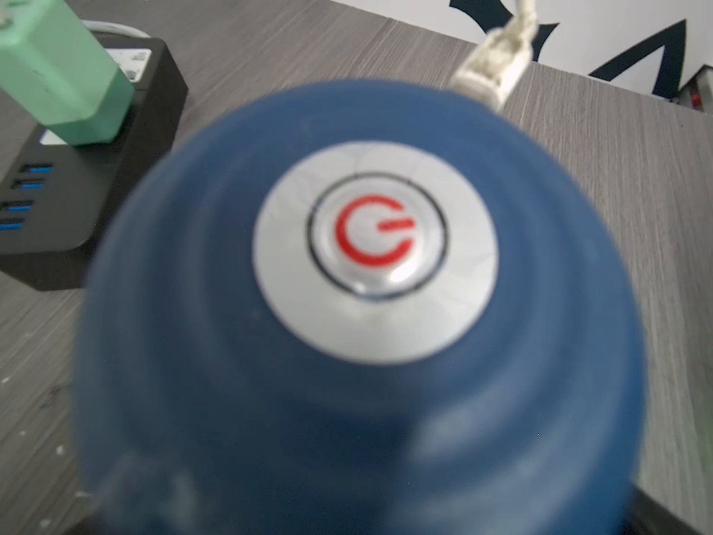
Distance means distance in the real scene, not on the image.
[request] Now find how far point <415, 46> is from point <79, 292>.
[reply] 311 mm
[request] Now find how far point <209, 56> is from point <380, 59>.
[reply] 146 mm
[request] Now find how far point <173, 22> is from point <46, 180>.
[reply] 216 mm
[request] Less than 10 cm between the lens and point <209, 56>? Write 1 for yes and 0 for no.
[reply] 0
